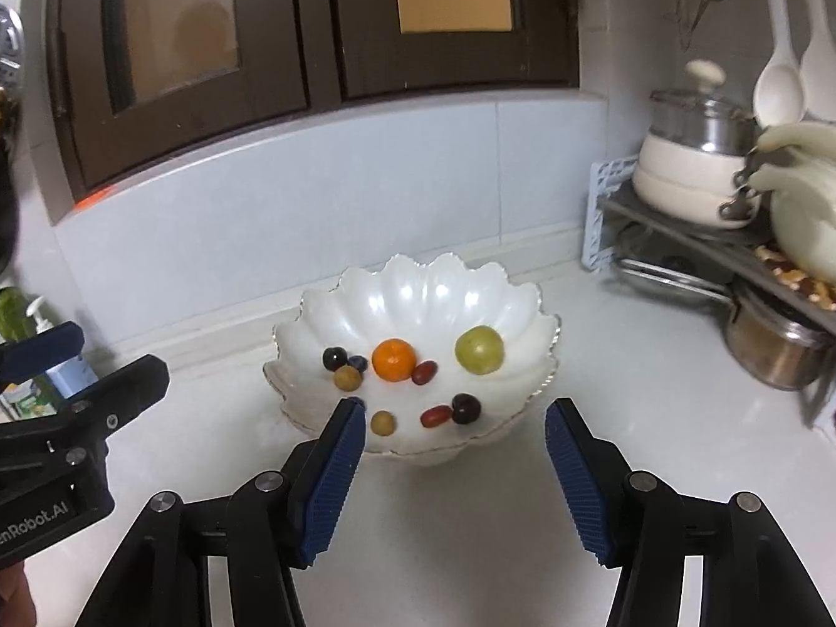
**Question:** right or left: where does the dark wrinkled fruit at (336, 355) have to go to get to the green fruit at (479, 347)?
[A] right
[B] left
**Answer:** A

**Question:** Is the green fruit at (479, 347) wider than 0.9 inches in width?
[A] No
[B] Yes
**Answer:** B

